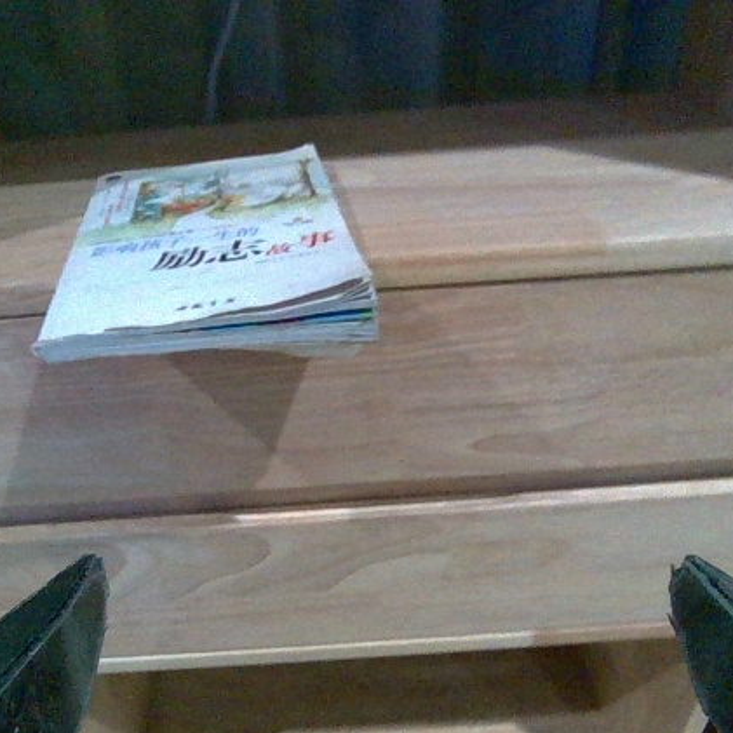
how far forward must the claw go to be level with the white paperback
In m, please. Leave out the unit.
0.259
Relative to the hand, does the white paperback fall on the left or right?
left
